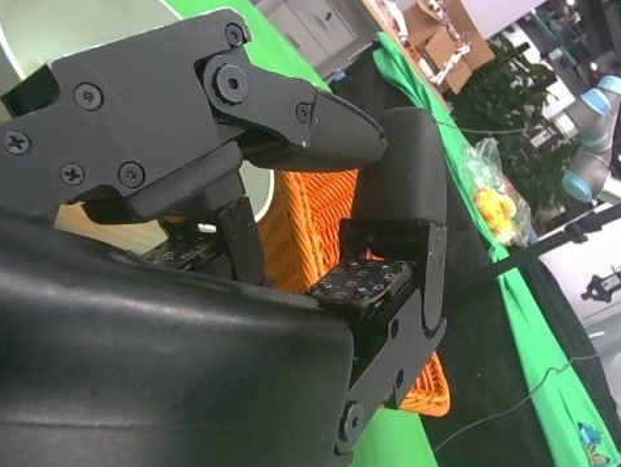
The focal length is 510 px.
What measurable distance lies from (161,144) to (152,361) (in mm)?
37

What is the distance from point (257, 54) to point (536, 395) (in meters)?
0.70

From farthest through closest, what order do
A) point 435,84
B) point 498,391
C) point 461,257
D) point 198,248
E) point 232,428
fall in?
1. point 435,84
2. point 461,257
3. point 498,391
4. point 198,248
5. point 232,428

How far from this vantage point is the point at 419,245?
0.409 feet

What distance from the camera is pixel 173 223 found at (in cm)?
14.8

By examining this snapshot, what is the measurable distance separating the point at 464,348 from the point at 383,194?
0.88 meters

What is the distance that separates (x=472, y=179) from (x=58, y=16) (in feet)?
3.20

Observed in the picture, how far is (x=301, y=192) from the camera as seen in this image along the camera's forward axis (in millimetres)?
400

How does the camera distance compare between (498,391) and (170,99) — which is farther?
(498,391)

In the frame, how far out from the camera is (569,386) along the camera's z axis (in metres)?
0.93

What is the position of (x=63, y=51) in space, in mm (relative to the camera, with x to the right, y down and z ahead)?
(-169, -125, 358)

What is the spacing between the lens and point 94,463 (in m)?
0.06

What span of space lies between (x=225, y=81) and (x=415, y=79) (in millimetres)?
1318

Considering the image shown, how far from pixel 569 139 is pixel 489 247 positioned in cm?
46.8

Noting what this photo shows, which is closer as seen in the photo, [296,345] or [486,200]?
[296,345]

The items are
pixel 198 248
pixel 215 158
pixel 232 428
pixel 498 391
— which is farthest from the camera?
pixel 498 391

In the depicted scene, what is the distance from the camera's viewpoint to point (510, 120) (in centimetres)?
440.3

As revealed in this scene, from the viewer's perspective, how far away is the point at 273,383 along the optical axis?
77mm

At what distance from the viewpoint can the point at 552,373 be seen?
889mm

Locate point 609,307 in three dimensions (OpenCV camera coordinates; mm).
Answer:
(860, 215, 1395)

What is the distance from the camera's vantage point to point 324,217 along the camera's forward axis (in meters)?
0.58

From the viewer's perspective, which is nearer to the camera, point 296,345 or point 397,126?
point 296,345

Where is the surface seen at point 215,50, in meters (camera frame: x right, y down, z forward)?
(-0.017, -0.032, 0.090)
